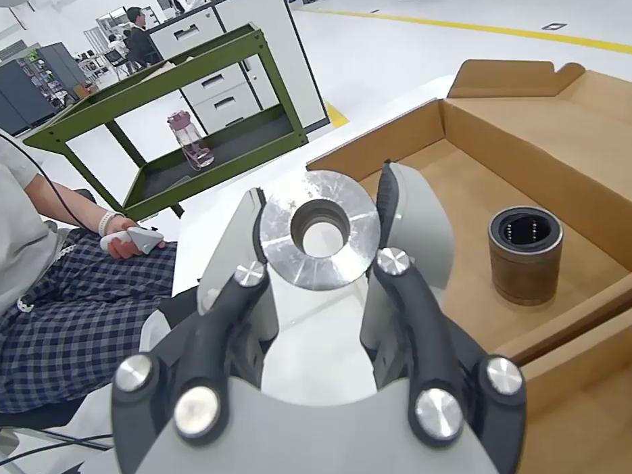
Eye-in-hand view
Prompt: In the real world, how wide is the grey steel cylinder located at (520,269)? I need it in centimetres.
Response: 5

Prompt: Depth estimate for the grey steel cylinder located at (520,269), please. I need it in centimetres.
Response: 24

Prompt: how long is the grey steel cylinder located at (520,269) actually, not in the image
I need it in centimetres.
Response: 8

